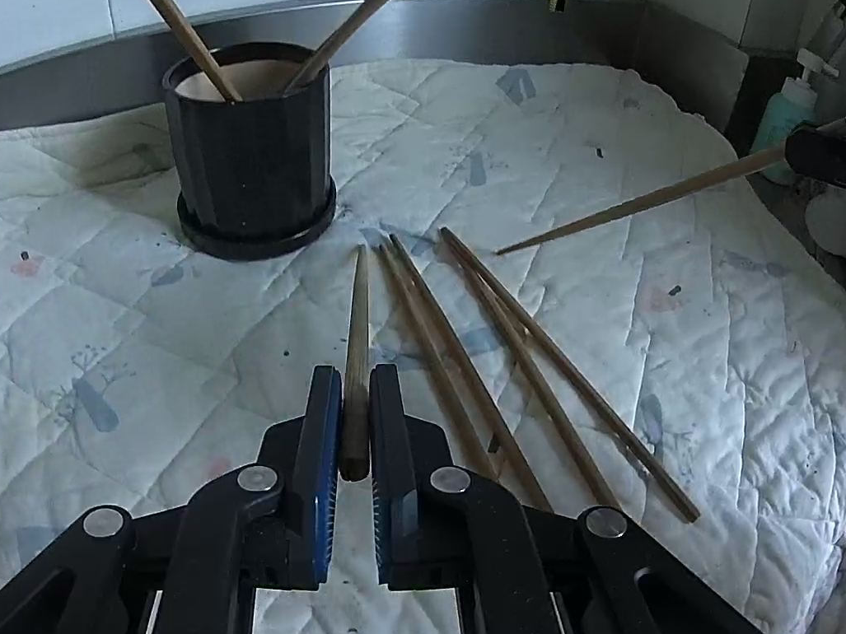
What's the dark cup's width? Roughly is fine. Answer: 10 centimetres
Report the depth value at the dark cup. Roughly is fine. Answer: 28 centimetres
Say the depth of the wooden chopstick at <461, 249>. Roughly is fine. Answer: 32 centimetres
